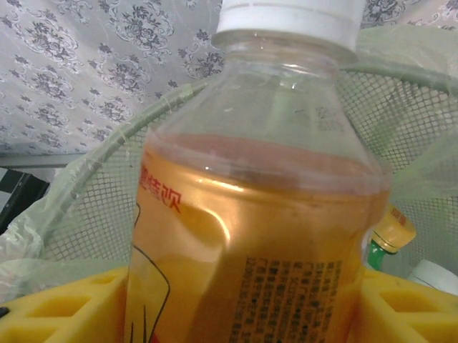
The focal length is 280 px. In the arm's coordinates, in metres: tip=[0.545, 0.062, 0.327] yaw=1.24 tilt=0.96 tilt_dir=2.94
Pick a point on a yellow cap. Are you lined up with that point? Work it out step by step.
Yellow cap: at (395, 230)
Spot straight below the gripper: (233, 277)
Error right in the image ≈ 0.084 m
Error up in the image ≈ 0.033 m
Image right, in the arm's axes = (cos(yaw), sin(yaw)) = (cos(1.24), sin(1.24)) = (0.325, 0.946)
Image up, in the arm's axes = (-sin(yaw), cos(yaw)) = (-0.946, 0.325)
Move = error right * image right + error up * image up = 0.084 * (0.325, 0.946) + 0.033 * (-0.946, 0.325) = (-0.004, 0.090) m
Target = tip + move = (0.545, 0.062) + (-0.004, 0.090) = (0.541, 0.152) m
Distance to move = sqrt((-0.004)^2 + 0.090^2) = 0.090 m
Lined up (within 0.02 m)? 0.090 >= 0.02, so no
